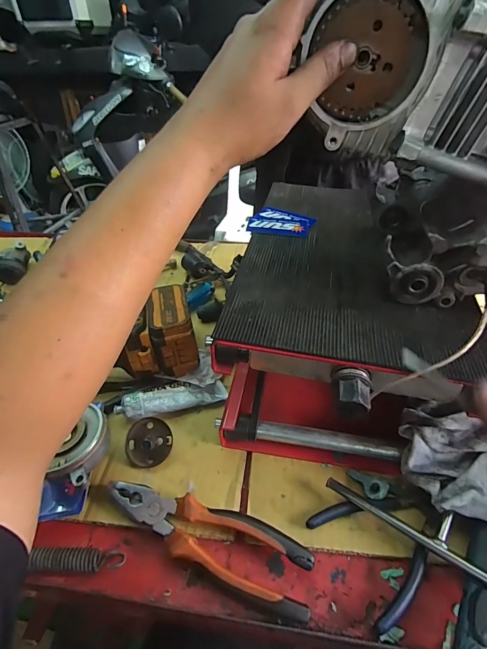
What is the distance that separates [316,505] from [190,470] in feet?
0.431

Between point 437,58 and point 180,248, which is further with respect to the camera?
point 180,248

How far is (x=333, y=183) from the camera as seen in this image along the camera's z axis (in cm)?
63.0

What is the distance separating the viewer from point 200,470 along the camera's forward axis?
1.208 ft

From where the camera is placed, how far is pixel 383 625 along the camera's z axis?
0.267 metres

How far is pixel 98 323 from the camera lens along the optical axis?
0.221 metres

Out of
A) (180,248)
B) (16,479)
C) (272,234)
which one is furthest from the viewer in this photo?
(180,248)

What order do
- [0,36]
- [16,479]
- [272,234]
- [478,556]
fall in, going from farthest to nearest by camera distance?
[0,36]
[272,234]
[478,556]
[16,479]

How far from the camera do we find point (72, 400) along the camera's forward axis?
226 mm

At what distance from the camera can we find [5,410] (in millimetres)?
201

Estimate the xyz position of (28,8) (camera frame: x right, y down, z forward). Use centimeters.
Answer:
(-108.2, -159.0, 177.4)

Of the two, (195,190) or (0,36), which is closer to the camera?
(195,190)

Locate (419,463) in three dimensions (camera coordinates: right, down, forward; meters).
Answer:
(0.161, 0.128, 0.324)

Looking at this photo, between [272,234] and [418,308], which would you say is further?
[272,234]

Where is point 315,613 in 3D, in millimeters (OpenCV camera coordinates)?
(58, 233, 284)

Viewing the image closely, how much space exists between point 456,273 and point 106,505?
38.6 cm

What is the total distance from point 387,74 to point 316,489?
35.4cm

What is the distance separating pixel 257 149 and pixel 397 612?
14.17 inches

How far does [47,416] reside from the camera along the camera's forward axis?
0.706ft

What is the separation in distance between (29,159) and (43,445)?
2644 millimetres

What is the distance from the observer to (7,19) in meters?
1.937

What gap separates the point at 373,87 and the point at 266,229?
7.37 inches

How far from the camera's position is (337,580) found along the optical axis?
0.300 metres
